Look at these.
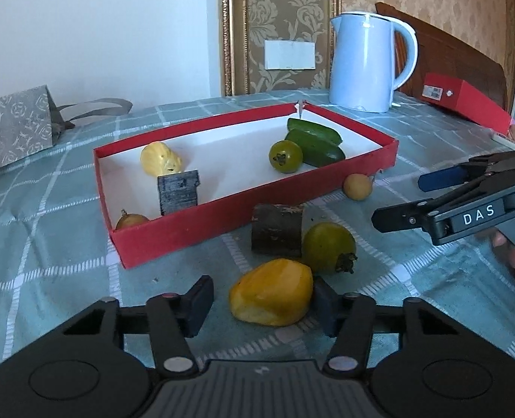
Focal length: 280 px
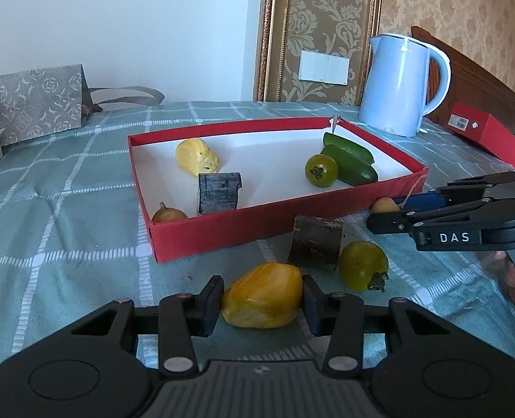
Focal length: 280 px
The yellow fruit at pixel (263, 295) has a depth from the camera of 129 mm.
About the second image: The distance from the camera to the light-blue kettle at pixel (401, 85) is 521 mm.
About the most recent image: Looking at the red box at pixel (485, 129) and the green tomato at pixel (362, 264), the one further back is the red box.
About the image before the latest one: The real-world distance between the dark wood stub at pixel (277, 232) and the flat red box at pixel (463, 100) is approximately 755 mm.
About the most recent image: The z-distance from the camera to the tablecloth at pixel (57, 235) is 191 mm.
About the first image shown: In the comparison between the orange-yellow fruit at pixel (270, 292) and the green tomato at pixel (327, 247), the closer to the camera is the orange-yellow fruit.
